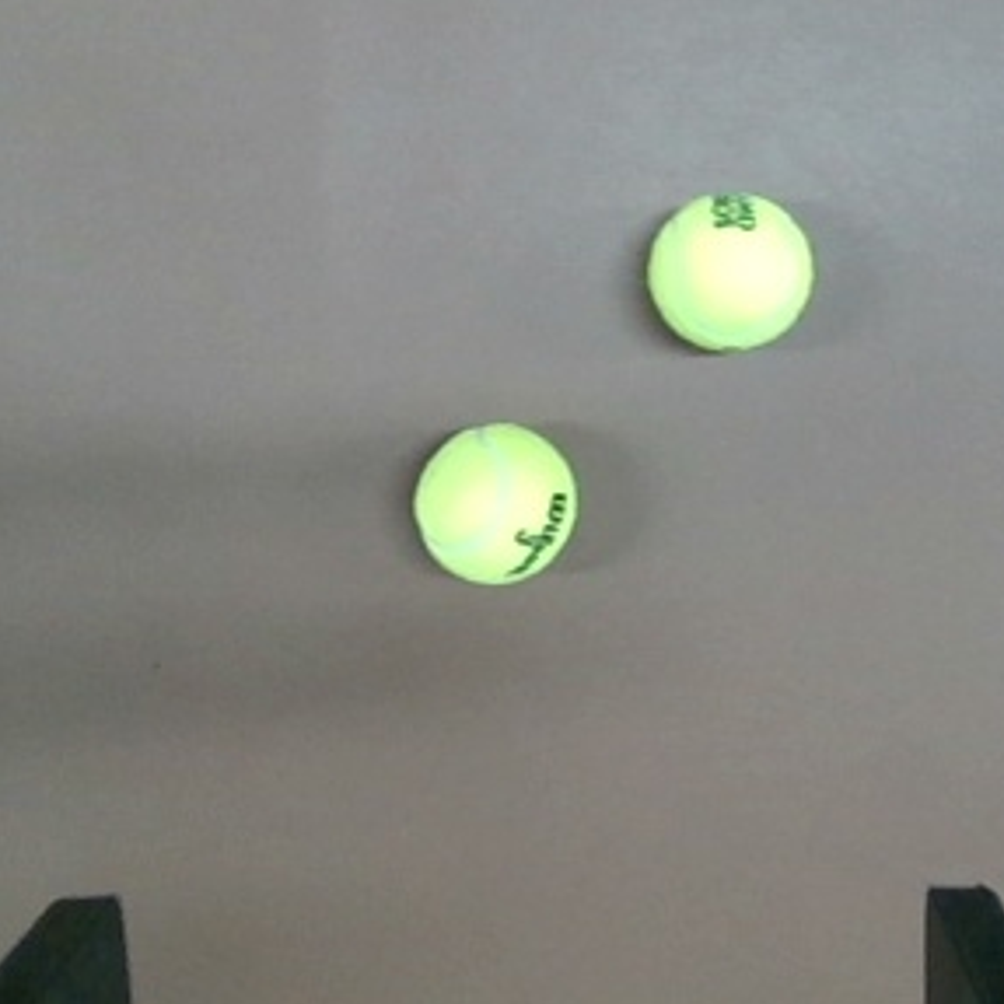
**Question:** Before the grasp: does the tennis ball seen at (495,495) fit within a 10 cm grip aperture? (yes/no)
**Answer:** yes

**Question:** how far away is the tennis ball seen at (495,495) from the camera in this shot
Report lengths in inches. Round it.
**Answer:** 22 in

